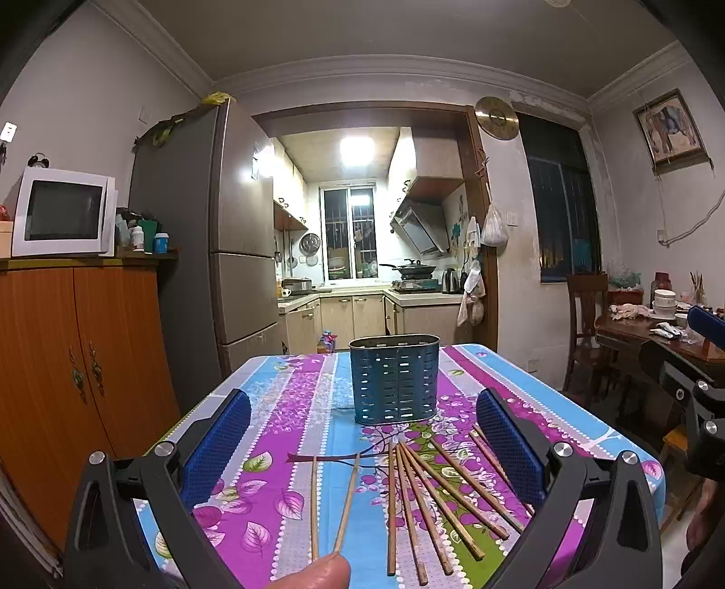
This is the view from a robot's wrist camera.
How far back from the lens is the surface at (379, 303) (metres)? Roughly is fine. ~3.3m
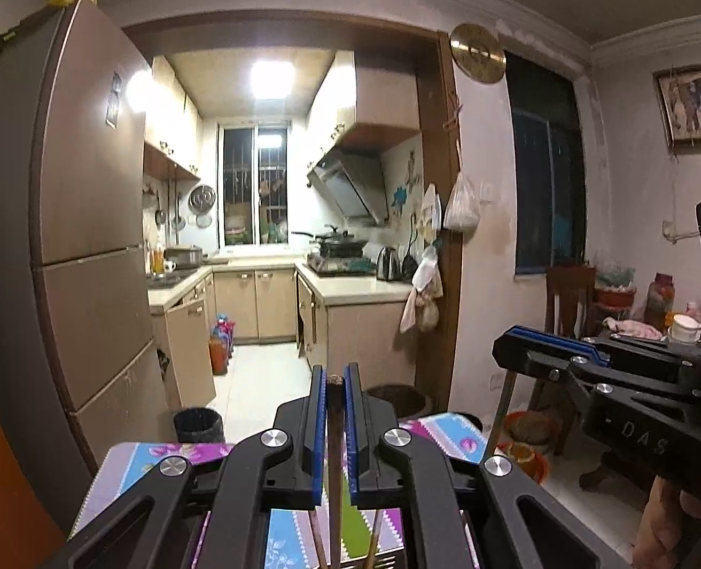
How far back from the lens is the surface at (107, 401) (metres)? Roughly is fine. ~0.7m
